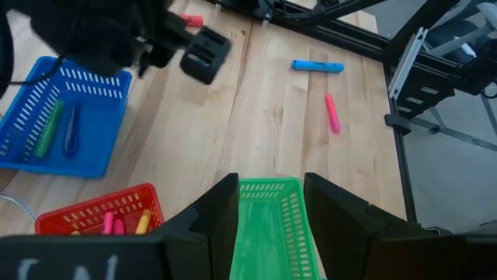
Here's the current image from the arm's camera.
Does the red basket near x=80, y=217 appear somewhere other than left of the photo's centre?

no

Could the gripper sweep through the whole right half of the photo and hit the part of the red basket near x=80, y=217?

no

